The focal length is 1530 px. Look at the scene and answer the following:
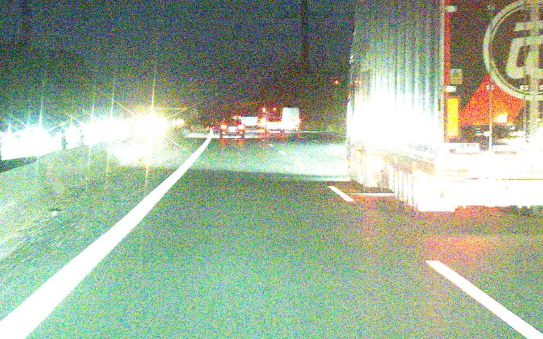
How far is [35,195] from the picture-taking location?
2307cm

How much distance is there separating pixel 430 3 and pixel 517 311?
429 inches

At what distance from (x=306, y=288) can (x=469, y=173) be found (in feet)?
18.6

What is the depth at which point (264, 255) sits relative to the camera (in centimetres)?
1732

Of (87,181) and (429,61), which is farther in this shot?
(87,181)

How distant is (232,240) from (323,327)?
320 inches

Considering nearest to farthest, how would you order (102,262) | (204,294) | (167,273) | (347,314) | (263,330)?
(263,330) < (347,314) < (204,294) < (167,273) < (102,262)

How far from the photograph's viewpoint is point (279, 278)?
14.8m

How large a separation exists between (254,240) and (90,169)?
1756 cm

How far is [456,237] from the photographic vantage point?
65.6 ft

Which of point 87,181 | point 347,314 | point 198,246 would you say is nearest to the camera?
point 347,314

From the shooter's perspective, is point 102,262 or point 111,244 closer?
point 102,262

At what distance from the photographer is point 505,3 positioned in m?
19.1

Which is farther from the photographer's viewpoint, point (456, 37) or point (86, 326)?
point (456, 37)

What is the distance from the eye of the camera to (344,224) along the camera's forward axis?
22507 millimetres

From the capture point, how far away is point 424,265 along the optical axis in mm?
16252

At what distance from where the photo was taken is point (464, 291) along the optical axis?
544 inches

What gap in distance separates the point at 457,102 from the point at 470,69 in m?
0.63

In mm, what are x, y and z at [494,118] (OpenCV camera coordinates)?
(2786, -634, 19138)

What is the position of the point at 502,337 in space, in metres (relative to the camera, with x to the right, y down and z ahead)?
(1.64, 1.19, 10.96)

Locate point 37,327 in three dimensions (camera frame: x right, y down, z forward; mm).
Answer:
(-1723, 1156, 11289)

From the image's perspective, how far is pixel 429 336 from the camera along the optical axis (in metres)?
10.9

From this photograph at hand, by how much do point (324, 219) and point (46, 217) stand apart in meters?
4.26
